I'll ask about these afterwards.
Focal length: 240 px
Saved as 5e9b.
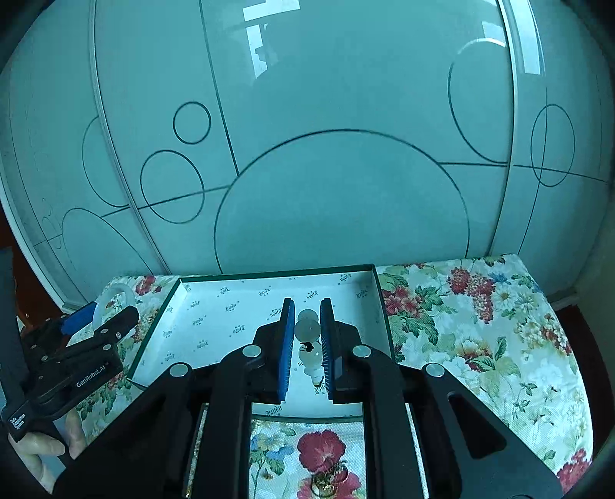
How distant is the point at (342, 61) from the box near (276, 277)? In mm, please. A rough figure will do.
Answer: 325
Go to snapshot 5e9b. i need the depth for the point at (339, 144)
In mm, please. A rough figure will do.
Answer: 308
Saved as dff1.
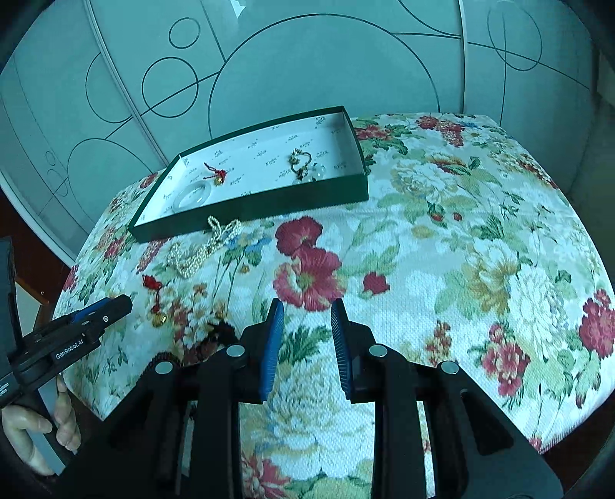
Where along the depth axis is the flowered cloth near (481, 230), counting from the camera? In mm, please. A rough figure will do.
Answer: 180
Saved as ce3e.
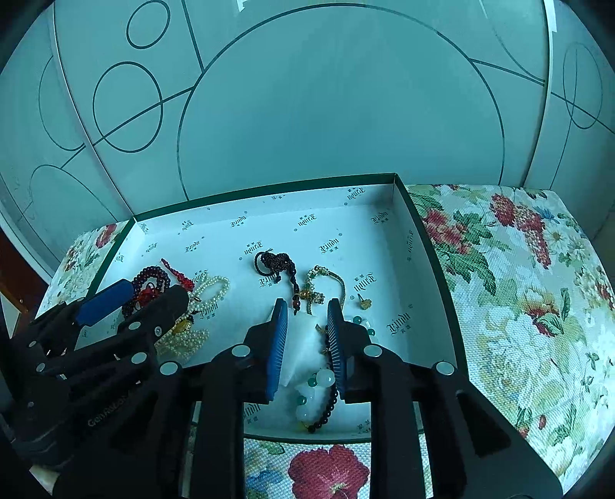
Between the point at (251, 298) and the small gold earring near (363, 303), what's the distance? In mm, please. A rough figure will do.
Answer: 88
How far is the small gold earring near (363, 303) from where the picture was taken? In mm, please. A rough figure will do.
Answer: 162
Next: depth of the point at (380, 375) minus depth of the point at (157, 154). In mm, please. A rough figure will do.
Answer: -212
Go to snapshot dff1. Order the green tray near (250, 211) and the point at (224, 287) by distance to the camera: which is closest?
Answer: point at (224, 287)
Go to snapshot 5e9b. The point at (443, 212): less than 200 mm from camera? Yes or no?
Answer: no
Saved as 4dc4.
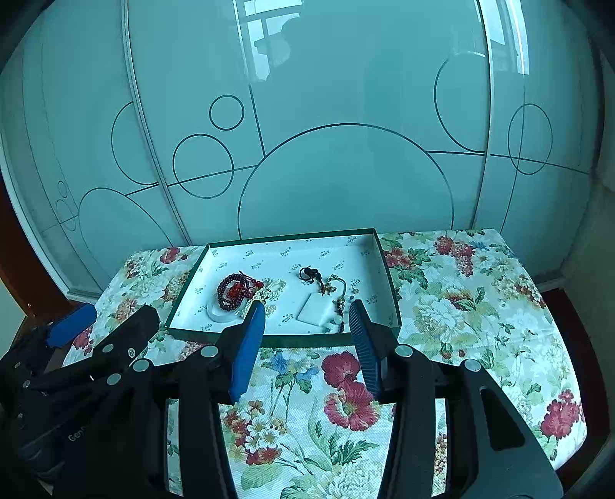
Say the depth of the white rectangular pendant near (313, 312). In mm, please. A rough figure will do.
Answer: 328
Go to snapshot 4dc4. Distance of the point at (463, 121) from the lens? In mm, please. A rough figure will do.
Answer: 336
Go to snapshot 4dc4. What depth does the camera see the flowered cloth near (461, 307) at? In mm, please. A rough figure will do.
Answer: 291
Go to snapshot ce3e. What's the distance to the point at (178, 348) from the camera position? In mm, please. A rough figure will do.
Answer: 154
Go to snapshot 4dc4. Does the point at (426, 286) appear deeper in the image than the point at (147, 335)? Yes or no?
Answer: yes
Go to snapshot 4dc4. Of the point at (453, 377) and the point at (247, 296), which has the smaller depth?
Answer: point at (453, 377)
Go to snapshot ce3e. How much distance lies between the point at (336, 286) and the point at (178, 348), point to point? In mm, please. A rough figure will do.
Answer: 135
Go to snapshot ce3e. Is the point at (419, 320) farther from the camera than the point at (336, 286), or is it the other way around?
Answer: point at (336, 286)
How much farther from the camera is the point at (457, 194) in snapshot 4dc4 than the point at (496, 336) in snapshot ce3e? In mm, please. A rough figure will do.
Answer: 308
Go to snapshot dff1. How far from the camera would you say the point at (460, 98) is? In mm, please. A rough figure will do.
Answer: 343
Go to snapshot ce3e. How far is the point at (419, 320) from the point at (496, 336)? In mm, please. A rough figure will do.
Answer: 68
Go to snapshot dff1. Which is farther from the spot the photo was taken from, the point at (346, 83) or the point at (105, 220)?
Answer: point at (105, 220)
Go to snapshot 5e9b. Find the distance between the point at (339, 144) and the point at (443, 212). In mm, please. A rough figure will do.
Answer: 207
